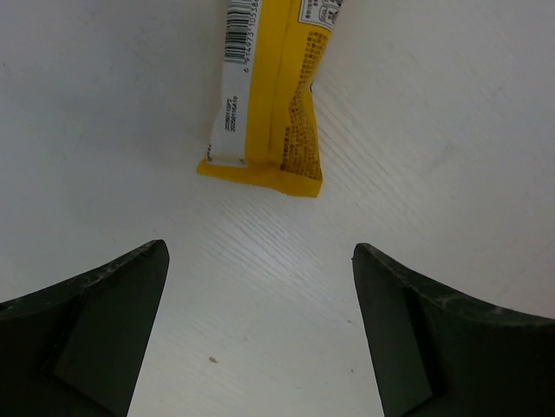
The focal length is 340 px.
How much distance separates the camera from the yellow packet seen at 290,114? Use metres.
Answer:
0.160
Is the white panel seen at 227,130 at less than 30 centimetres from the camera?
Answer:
yep
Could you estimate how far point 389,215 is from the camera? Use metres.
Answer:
0.213
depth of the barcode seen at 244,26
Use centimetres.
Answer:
14.8
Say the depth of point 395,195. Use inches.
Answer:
8.2
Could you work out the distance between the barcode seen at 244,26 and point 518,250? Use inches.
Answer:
8.9
